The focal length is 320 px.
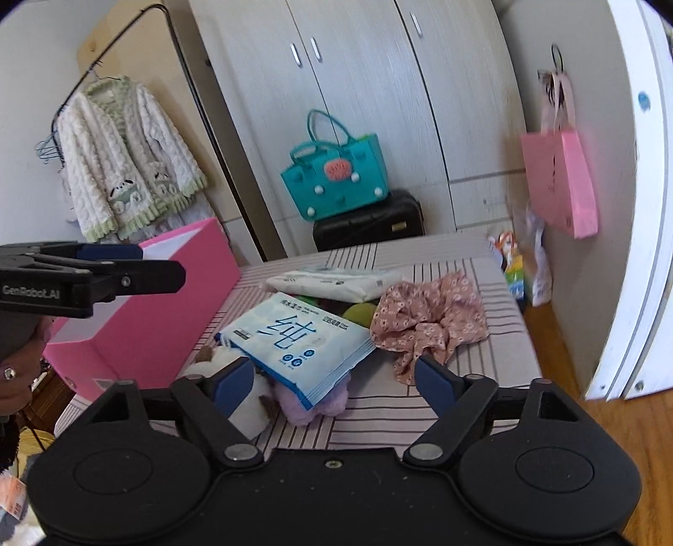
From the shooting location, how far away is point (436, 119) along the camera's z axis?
88.8 cm

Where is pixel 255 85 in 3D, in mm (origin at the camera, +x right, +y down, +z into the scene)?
(-273, -723, 896)

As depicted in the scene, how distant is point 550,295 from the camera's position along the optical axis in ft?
3.295

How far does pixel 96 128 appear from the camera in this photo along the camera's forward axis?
74.5 centimetres

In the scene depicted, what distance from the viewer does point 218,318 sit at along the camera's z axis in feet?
1.343

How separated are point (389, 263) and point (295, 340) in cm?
19.0

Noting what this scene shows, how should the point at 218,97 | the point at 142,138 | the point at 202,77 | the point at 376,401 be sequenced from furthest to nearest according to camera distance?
the point at 218,97
the point at 202,77
the point at 142,138
the point at 376,401

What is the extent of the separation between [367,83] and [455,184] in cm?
46.5

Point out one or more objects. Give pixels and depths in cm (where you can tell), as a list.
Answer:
- blue-and-white tissue pack (296, 336): 25.4 cm
- striped table (393, 409): 22.2 cm
- pink floral scrunchie (429, 321): 25.3 cm
- green ball (357, 313): 27.4 cm
- white plush toy (252, 403)
- open pink box (168, 315): 33.5 cm

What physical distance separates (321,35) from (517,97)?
0.685 m

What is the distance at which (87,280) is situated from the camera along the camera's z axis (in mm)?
113

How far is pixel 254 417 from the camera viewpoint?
8.58 inches

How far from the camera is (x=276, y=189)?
43.98 inches

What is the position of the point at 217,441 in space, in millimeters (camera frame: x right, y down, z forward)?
(-27, 34, 63)

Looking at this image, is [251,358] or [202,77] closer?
[251,358]

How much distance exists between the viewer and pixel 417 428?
0.662 ft

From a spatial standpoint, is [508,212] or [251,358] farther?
[508,212]

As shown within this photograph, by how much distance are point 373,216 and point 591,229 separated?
24.22 inches
